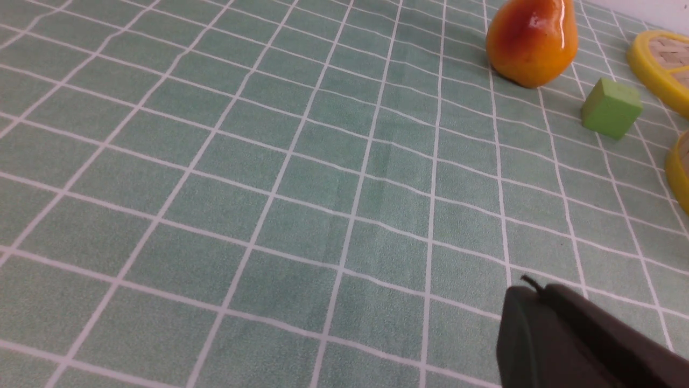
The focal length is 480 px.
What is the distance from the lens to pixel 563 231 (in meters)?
0.32

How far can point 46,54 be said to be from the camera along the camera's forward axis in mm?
302

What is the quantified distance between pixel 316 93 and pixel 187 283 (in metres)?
0.18

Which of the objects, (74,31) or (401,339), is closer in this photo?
(401,339)

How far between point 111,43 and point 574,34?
0.36 metres

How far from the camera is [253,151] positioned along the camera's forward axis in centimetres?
29.1

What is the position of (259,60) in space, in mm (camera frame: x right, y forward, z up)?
(-66, 362, 104)

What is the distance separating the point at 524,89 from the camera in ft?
1.46

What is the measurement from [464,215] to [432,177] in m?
0.04

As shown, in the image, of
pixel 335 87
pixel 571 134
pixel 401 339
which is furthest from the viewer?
pixel 571 134

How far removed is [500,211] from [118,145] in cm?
23.1

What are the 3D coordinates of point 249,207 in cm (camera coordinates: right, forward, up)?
(-5.2, 25.9, -0.4)

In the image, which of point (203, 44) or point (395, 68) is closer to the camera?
point (203, 44)

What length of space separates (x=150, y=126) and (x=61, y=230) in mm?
86

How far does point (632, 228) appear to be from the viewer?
13.42 inches

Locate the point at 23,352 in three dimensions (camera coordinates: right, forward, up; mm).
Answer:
(-119, 179, -56)

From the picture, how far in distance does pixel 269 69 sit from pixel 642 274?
0.29 metres

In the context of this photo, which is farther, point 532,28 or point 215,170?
point 532,28

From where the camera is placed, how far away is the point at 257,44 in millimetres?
376

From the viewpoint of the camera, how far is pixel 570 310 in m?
0.10

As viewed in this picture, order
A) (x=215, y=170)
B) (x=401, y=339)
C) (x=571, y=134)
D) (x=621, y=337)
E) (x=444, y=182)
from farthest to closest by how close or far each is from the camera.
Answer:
(x=571, y=134)
(x=444, y=182)
(x=215, y=170)
(x=401, y=339)
(x=621, y=337)

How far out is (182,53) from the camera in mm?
343

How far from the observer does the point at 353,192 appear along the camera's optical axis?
0.950 ft
